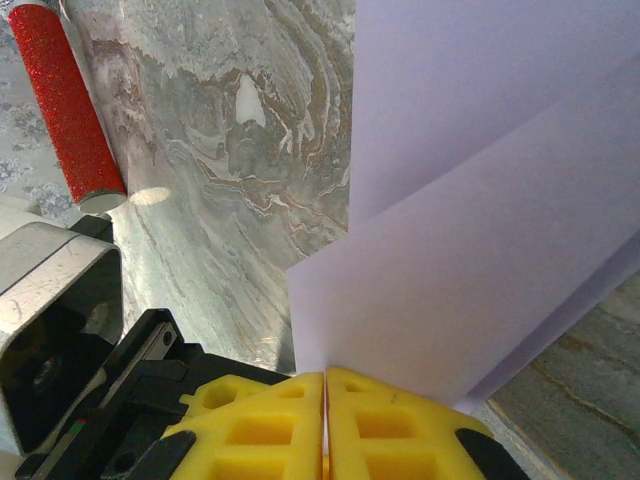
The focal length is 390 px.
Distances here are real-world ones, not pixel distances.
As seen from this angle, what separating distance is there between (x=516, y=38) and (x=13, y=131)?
67.4 cm

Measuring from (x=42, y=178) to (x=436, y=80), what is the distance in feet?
2.193

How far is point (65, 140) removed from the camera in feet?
1.024

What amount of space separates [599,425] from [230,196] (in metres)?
0.147

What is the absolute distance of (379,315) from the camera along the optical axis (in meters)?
0.087

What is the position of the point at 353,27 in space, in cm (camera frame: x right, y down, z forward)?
(0.8, -5.3, 9.6)

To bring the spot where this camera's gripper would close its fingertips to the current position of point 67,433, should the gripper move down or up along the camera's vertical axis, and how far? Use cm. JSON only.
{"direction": "down", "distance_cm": 2.6}

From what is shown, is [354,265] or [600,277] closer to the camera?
[600,277]

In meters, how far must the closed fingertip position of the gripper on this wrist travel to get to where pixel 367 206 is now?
0.048

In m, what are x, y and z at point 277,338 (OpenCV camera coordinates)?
(-0.019, 0.042, 0.168)

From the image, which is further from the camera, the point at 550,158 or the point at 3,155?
the point at 3,155

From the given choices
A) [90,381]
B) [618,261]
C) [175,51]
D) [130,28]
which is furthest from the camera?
[130,28]

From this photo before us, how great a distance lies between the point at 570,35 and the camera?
0.062m

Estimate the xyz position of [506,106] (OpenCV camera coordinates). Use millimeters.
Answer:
(35, -25, 73)

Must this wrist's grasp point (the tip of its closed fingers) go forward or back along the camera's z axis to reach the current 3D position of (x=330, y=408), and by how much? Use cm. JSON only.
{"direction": "back", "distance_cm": 2.1}

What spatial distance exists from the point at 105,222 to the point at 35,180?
592mm

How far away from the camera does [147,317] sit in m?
0.168

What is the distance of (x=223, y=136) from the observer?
0.165 m

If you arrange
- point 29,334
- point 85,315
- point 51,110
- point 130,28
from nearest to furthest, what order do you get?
point 29,334 < point 85,315 < point 130,28 < point 51,110

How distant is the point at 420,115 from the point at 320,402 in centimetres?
6.5

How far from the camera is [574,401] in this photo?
7.4 centimetres

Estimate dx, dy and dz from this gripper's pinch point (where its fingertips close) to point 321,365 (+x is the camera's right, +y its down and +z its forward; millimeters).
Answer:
(-1, -4, 5)

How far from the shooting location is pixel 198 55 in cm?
16.6

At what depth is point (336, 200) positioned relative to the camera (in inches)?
4.59

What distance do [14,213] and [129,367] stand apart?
0.240 ft

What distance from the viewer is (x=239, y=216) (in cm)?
17.0

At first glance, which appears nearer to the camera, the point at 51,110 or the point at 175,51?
the point at 175,51
